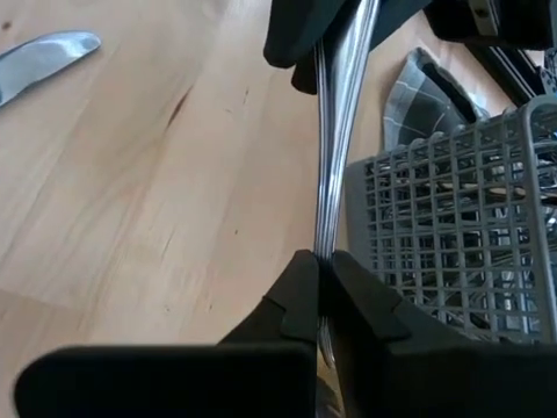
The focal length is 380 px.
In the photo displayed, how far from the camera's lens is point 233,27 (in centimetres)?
25.9

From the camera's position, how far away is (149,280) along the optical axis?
199 millimetres

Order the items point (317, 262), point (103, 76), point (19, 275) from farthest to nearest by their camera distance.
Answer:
point (103, 76) → point (19, 275) → point (317, 262)

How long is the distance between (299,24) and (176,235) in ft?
0.465

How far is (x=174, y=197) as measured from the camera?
21.5 cm

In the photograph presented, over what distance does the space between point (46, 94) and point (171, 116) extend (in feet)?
0.208

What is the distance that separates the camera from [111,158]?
0.647 feet

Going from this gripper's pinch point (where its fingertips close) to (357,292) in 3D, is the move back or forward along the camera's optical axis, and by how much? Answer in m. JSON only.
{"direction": "back", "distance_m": 0.033}

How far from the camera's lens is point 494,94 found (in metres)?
0.502

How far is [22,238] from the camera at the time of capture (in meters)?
0.169

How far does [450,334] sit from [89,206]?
177 mm

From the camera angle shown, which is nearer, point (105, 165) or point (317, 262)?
point (317, 262)

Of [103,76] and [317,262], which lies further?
[103,76]

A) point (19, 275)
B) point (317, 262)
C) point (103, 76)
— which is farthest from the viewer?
point (103, 76)

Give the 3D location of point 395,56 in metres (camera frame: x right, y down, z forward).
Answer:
(0.116, -0.152, 0.373)

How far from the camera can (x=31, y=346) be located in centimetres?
16.5

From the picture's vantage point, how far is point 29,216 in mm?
171

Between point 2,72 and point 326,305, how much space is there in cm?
18.3

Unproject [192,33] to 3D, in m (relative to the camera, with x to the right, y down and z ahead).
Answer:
(-0.055, -0.112, 0.239)

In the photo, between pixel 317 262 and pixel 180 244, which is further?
pixel 180 244

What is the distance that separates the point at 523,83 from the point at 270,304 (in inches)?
22.94

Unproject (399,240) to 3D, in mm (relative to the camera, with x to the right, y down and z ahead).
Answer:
(83, 22, 258)

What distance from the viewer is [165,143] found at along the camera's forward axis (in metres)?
0.216

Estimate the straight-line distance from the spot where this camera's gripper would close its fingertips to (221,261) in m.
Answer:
0.126

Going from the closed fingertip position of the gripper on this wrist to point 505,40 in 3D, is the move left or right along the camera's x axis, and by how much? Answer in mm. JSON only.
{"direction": "right", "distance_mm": 94}

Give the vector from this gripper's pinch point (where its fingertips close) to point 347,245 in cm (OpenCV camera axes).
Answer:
(4.3, 1.0, 18.1)

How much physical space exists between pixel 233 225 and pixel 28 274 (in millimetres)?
110
